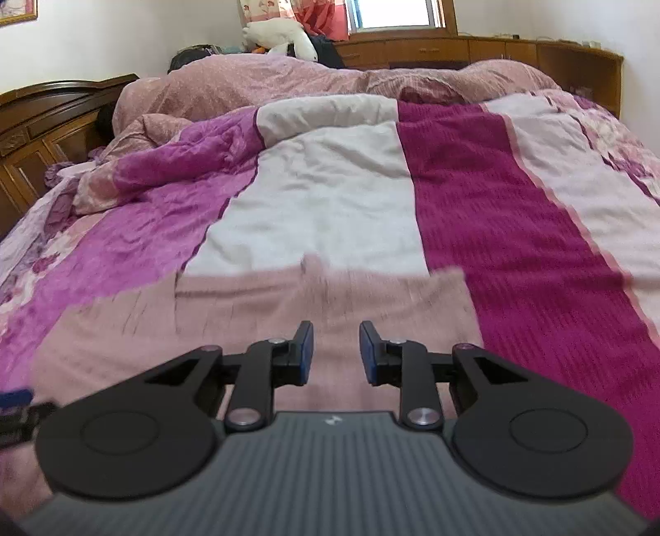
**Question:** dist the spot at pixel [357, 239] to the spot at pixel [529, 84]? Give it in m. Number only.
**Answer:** 0.797

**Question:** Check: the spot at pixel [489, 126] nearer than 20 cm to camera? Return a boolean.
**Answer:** False

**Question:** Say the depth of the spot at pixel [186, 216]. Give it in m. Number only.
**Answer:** 0.472

